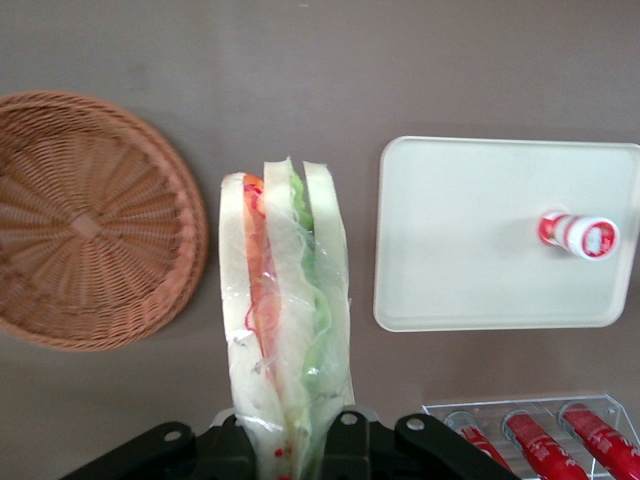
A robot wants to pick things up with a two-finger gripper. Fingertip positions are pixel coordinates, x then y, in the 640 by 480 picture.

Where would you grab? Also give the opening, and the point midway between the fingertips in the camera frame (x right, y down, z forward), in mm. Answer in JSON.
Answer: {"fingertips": [[570, 262], [590, 207]], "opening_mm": 72, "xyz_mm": [324, -14, 486]}

